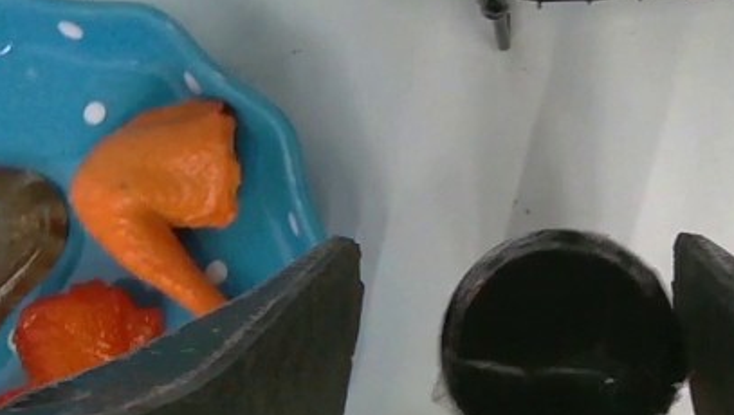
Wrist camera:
Tell me the distance from the viewpoint to the surface at (713, 206).
Answer:
22.0 cm.
Estimate how far from the lens the surface at (345, 293) is.
Answer:
14.1 cm.
Am I right that the surface at (255, 359) is closer to the camera than the surface at (73, 177), or not?
Answer:
Yes.
Any idea how far the surface at (170, 105) is from the surface at (134, 213)?
Answer:
3.5 cm.
How far from the camera would you say the surface at (395, 291) is?
Answer:
24.0 cm.
Estimate the camera's range to the surface at (134, 213).
Answer:
23.2 cm.
